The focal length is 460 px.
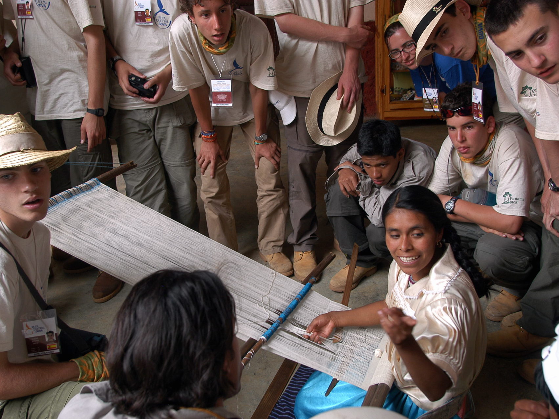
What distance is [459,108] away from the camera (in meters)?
1.99

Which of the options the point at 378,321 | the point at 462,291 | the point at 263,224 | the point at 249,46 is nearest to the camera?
the point at 462,291

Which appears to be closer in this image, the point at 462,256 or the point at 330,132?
the point at 462,256

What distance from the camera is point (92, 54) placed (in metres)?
2.39

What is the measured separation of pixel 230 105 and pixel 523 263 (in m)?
1.65

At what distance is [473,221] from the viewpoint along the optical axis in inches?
82.9

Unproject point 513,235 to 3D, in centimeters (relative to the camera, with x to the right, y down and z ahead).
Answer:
(103, 12, 202)

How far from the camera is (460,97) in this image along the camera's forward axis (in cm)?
199

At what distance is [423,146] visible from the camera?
7.91 feet

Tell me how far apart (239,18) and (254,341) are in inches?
67.3

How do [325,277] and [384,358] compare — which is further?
[325,277]

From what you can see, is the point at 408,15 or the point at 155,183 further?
the point at 155,183

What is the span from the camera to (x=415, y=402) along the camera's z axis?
1406 millimetres

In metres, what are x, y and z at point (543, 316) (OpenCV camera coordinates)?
(1.12, 0.45, 1.95)

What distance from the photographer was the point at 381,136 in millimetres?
2232

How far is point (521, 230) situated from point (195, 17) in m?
1.81

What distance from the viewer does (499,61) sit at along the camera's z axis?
1797 mm

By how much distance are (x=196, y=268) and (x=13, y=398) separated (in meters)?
0.73

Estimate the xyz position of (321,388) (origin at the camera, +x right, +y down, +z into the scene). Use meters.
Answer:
(0.14, 0.62, 1.58)

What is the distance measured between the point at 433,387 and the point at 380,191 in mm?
1342

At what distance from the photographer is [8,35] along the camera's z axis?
8.79 feet

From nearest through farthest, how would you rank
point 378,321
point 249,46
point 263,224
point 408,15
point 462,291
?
point 462,291
point 378,321
point 408,15
point 249,46
point 263,224

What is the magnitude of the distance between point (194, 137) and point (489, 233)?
176 centimetres
